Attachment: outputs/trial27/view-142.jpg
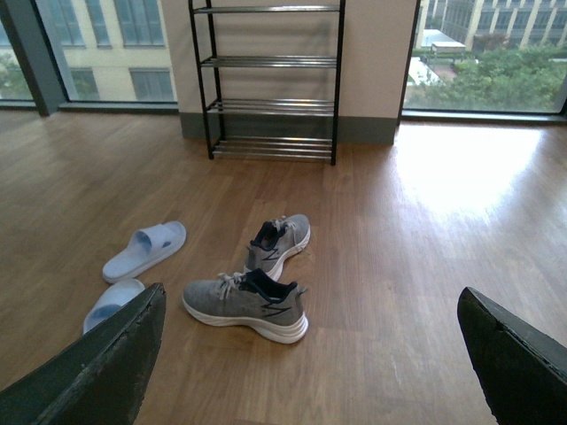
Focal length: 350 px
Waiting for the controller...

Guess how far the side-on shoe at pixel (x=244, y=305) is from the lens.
Approx. 25.6 inches
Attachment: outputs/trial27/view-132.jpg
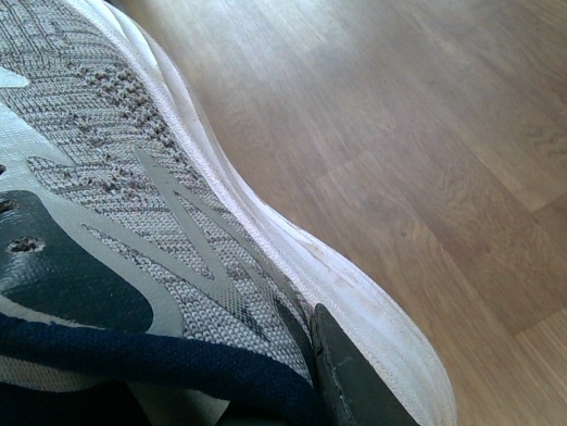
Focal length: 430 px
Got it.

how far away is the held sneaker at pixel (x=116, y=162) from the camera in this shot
Approx. 3.9 inches
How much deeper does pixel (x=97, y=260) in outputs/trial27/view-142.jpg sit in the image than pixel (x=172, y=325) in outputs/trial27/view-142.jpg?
Approx. 6.8 inches
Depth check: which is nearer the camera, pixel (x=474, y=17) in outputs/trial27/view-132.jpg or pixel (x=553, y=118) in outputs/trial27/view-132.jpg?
Pixel (x=553, y=118) in outputs/trial27/view-132.jpg
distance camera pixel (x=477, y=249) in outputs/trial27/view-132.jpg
Approx. 22.7 inches
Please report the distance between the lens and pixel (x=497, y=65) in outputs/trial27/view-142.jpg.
Approx. 69.0 inches
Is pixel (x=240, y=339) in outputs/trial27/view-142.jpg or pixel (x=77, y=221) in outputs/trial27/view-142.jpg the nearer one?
Pixel (x=240, y=339) in outputs/trial27/view-142.jpg
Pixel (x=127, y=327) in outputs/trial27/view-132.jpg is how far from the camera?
Approx. 2.5 inches
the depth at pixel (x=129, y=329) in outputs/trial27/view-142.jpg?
Approx. 3.1 inches
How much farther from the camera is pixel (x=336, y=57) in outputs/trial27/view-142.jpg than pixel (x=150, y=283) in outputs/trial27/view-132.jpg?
49.7 inches
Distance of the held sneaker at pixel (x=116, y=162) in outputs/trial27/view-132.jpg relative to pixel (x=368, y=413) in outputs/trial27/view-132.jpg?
Approx. 2.9 inches
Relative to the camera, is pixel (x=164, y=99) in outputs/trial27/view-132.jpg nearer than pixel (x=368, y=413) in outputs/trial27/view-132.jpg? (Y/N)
N
